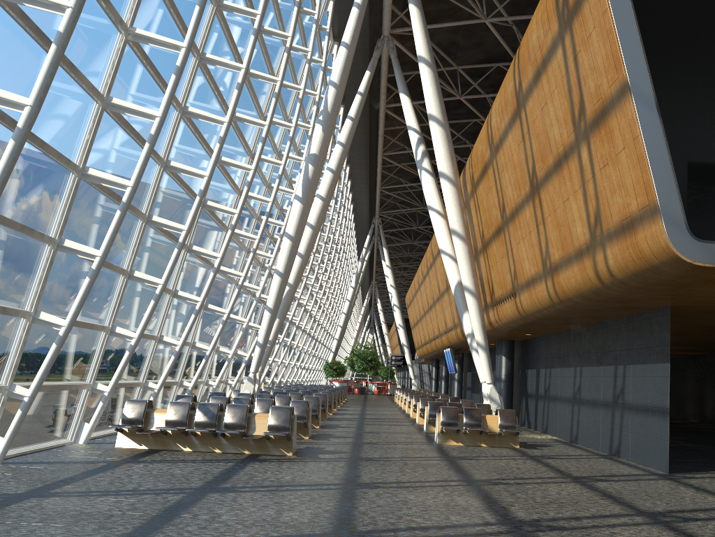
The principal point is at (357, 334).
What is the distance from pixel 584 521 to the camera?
684 centimetres

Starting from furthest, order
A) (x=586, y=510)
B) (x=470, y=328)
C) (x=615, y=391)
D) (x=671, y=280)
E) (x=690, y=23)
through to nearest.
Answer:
(x=470, y=328)
(x=615, y=391)
(x=690, y=23)
(x=671, y=280)
(x=586, y=510)

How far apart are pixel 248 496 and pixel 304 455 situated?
13.0 feet

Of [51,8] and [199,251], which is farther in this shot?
[199,251]

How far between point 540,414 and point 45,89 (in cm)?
1660

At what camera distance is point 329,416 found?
22271 millimetres

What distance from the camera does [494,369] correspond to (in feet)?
87.8

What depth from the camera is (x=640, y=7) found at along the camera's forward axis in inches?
430

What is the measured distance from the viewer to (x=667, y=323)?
11319 millimetres

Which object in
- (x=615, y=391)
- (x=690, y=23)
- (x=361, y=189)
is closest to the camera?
(x=690, y=23)

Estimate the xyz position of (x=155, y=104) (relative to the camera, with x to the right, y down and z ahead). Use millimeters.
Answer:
(-3589, -4094, 10930)

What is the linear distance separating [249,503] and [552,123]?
8013 millimetres

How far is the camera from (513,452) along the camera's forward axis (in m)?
13.4

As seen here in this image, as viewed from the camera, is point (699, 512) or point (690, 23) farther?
point (690, 23)

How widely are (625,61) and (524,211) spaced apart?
17.7 ft

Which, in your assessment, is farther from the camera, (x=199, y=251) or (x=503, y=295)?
(x=503, y=295)

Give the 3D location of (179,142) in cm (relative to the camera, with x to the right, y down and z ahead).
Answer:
(-359, -388, 1244)

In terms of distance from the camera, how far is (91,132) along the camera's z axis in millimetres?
9153

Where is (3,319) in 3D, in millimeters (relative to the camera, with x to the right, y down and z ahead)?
(-4859, -222, 8441)

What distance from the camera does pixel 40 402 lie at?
10078 millimetres

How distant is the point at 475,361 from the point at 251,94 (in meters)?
10.5

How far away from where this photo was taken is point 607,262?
950 cm

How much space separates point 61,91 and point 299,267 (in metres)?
12.9
